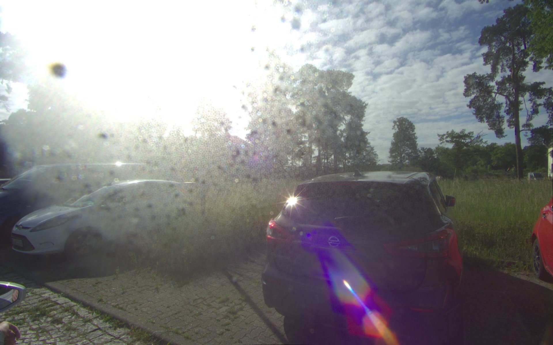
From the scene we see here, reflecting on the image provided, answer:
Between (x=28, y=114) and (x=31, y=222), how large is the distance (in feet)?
93.9

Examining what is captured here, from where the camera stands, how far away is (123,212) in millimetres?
6418

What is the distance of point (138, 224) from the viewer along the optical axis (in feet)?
22.3

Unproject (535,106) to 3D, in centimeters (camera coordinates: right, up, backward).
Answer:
(3171, 838, -3466)

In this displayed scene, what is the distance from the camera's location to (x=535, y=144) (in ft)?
107

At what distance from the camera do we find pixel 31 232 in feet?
17.3

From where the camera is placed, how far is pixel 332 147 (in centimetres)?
5545

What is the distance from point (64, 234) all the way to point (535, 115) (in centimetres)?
4713

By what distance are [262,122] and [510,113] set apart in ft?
115

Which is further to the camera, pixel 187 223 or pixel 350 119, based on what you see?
pixel 350 119

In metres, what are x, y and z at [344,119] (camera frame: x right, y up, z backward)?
(11.49, 9.45, -47.66)

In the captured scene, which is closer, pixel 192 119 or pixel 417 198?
pixel 417 198

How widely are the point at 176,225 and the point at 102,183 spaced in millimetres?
2869

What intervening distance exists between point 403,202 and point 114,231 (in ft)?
19.8

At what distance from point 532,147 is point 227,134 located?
52620 mm

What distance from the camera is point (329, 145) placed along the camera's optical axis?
60463 mm

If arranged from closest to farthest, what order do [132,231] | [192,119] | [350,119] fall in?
1. [132,231]
2. [350,119]
3. [192,119]

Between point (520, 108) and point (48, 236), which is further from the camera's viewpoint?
point (520, 108)

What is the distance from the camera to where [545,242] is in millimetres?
3951

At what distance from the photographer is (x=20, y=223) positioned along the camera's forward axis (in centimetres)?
555

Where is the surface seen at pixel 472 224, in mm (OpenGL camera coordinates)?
(4098, -933, -5914)

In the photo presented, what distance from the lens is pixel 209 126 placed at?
6749 cm

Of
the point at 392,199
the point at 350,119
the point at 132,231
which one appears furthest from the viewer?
the point at 350,119
